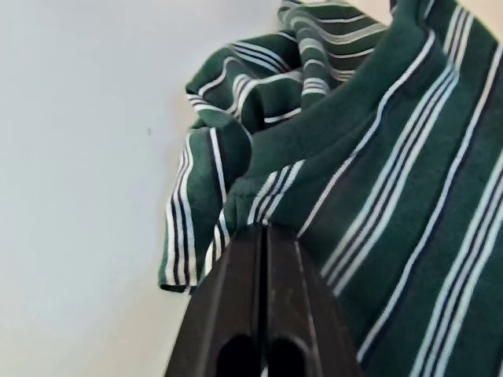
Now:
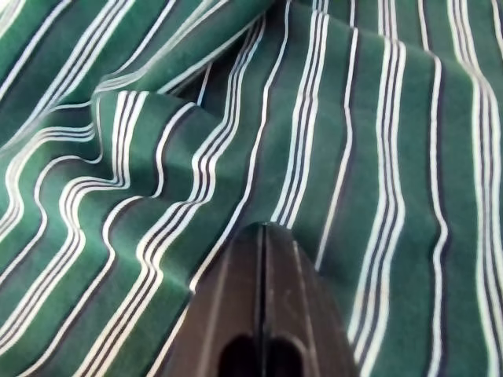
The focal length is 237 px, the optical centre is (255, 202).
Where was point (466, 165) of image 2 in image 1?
out of view
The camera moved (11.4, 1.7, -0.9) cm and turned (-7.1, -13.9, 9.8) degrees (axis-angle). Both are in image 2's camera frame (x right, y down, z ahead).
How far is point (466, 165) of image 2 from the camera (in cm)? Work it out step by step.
Same point in image 1: out of view, so can't triangulate
Depth by eye ≈ 10.1 cm
